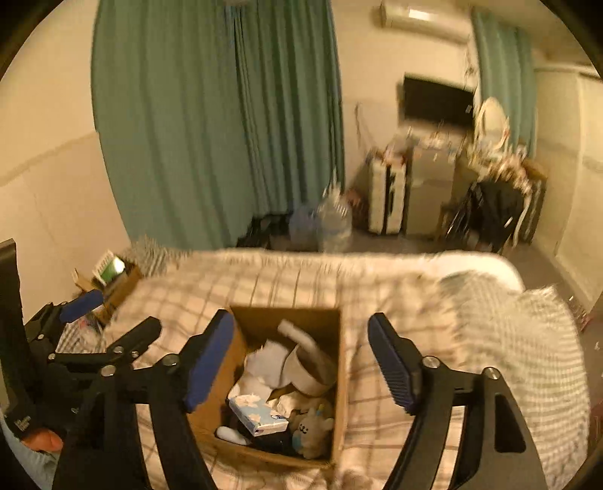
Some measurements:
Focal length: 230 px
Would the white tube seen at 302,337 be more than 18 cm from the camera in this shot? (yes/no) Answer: yes
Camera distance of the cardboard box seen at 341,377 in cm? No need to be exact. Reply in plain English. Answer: Close to 24 cm.
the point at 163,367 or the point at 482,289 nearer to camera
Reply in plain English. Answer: The point at 163,367 is the nearer one.
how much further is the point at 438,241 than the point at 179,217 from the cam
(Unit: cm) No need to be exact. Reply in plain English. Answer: Looks like 34 cm.
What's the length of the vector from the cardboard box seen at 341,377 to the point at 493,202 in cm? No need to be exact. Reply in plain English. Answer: It comes to 129 cm.
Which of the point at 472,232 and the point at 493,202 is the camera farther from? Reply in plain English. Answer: the point at 472,232
